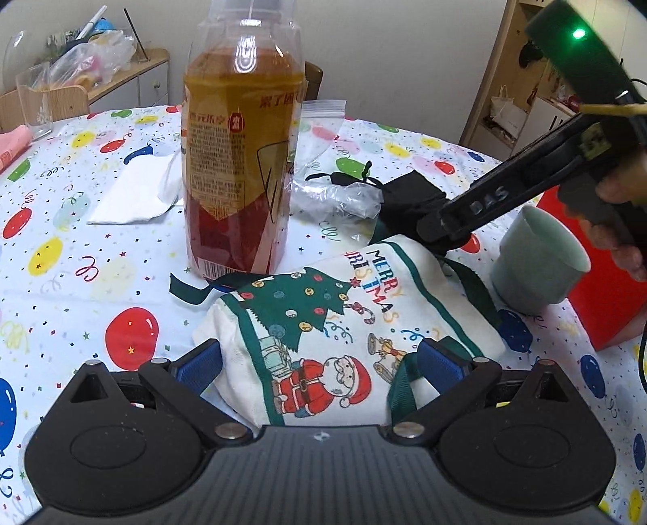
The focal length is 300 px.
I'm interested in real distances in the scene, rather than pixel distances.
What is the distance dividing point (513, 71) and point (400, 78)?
2253mm

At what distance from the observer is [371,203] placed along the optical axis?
24.0 cm

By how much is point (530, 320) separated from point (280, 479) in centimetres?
27.7

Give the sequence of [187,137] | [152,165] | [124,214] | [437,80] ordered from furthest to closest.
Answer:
[437,80] > [152,165] > [124,214] > [187,137]

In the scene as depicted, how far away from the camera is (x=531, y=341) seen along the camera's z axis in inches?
8.41

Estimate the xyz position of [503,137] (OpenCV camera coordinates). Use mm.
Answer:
(1696, -1221, 2232)

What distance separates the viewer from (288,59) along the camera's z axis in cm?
11.9

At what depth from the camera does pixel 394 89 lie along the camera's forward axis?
1.039 m

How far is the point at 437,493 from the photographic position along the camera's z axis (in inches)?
1.51

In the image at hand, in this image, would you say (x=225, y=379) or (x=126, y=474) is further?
(x=225, y=379)

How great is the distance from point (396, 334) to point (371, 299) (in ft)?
0.089

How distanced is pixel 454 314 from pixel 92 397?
7.98 inches

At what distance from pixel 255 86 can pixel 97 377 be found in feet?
0.428

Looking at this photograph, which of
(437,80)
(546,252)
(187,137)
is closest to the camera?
(187,137)

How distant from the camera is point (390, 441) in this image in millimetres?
54

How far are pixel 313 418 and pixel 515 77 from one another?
3.393m

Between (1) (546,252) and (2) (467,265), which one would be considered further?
(2) (467,265)

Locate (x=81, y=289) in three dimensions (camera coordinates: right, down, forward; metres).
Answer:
(-0.179, 0.015, 0.174)

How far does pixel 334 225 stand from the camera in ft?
0.865

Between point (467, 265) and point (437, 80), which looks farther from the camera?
point (437, 80)

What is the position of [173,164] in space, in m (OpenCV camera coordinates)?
(-0.164, -0.117, 0.297)

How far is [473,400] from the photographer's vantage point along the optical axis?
6.7 centimetres

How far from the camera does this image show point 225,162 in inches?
5.37
